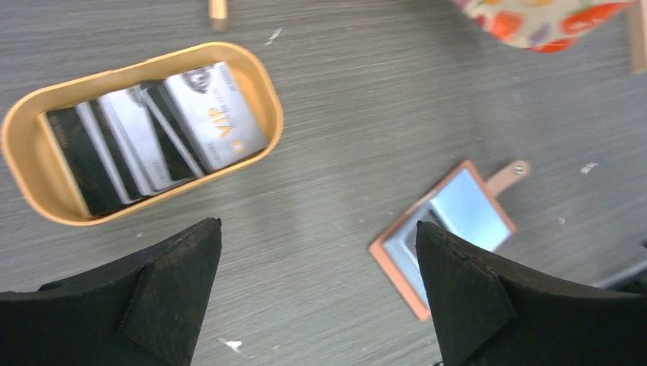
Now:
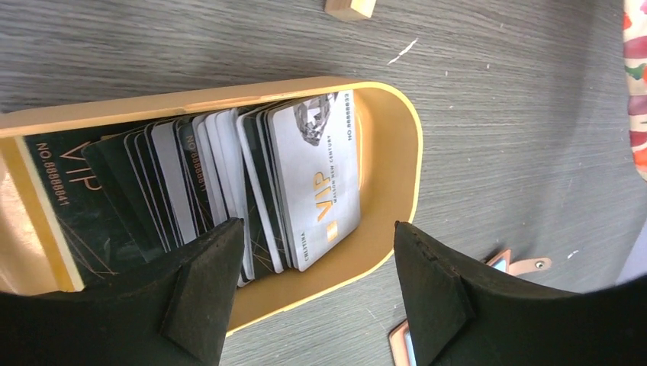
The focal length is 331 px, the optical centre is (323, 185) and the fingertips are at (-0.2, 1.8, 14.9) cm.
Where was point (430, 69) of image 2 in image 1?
[300, 41]
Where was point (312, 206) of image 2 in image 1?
[212, 128]
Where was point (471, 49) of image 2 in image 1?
[328, 22]
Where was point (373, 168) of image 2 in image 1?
[263, 107]
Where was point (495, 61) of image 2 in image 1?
[354, 24]
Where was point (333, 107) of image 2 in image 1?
[212, 73]
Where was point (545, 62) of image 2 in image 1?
[405, 13]
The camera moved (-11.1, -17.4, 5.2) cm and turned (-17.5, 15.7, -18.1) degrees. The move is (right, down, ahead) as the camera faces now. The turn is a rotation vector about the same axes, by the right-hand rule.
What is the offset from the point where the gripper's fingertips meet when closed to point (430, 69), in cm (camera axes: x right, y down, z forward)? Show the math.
Match in image 1: (300, 41)
Lens distortion: small
Without the rotation = (300, 41) rotated by (17.5, -15.7, 18.1) degrees = (269, -129)
Disparity in y = -129 - 69 = -198 px
Pixels from centre = -129 - 185 = -314 px
Depth = (focal length * move down - pixels from centre * move ahead) / disparity = (331 * (-17.4) - (-314) * 5.2) / (-198) = (-5759.4 - (-1632.8)) / (-198) = -4126.6 / (-198) = 20.8 cm
Right of the camera = (x - centre x) * depth / focal length = (430 - 323) * 20.8 / 331 = 6.7 cm
Down from the camera = (y - centre y) * depth / focal length = (69 - 185) * 20.8 / 331 = -7.3 cm
From the fingertips = (right, down, depth) - fingertips = (6.7, -7.3, 20.8) - (-0.2, 1.8, 14.9) = (6.9, -9.1, 5.9) cm
Would closing now pinch that exact spot? no
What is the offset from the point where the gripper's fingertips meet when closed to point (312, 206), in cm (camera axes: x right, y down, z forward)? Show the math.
Match in image 1: (212, 128)
Lens distortion: small
Without the rotation = (212, 128) rotated by (17.5, -15.7, 18.1) degrees = (125, -63)
Disparity in y = -63 - 206 = -269 px
Pixels from centre = -63 - 185 = -248 px
Depth = (focal length * move down - pixels from centre * move ahead) / disparity = (331 * (-17.4) - (-248) * 5.2) / (-269) = (-5759.4 - (-1289.6)) / (-269) = -4469.8 / (-269) = 16.6 cm
Right of the camera = (x - centre x) * depth / focal length = (312 - 323) * 16.6 / 331 = -0.6 cm
Down from the camera = (y - centre y) * depth / focal length = (206 - 185) * 16.6 / 331 = 1.1 cm
From the fingertips = (right, down, depth) - fingertips = (-0.6, 1.1, 16.6) - (-0.2, 1.8, 14.9) = (-0.4, -0.7, 1.7) cm
Would closing now pinch that exact spot? no
